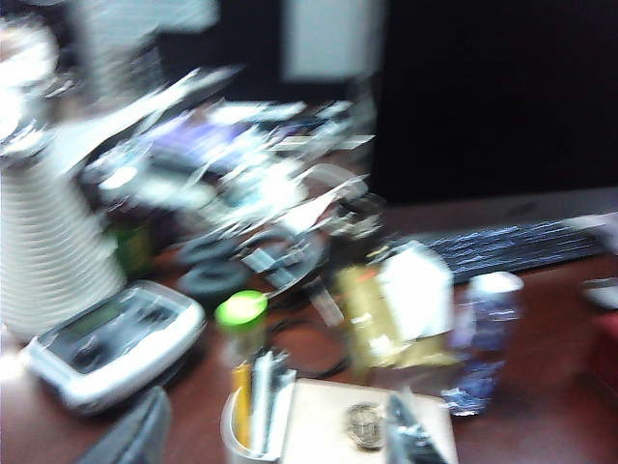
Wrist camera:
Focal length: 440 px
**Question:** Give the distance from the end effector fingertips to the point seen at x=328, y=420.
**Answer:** Straight-line range from the fingertips to the point seen at x=328, y=420: 34.4 centimeters.

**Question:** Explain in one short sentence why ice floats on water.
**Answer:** Ice floats because it is less dense than liquid water.

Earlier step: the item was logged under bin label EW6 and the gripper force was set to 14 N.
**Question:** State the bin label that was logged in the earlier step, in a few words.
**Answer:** Bin label EW6

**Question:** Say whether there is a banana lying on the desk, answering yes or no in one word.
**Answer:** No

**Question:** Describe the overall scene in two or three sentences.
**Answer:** A cluttered reddish-brown desk is seen in a blurry photo, with a dark screen and a keyboard towards the back. A white device with a small display, a container of pens or similar items, a bottle and some crumpled packaging sit among tangled cables and other objects. Gripper fingers are visible at the bottom edge.

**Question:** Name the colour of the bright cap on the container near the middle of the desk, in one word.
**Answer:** Green

